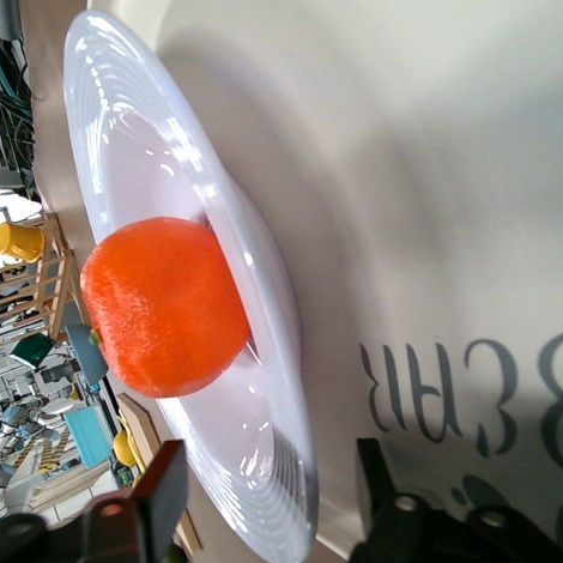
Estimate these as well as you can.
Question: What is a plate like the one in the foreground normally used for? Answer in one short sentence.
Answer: It is used for holding or serving food.

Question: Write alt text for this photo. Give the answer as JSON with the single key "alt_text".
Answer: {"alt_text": "A sideways view of an orange citrus fruit on a shiny plate, with dark gripper fingers at the edge and a cluttered room behind."}

Question: Is the orange at (159, 307) positioned to the left or right of the gripper in this frame?
Answer: left

Question: In this picture, how far from the camera is the plate at (213, 180)? Round it.
Answer: 11 centimetres

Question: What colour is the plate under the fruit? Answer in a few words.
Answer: White, with a slight lilac tint

Question: sideways and vertical correction to aim the gripper at the plate at (213, 180)? Round it.
Answer: left by 1 centimetre, up by 9 centimetres

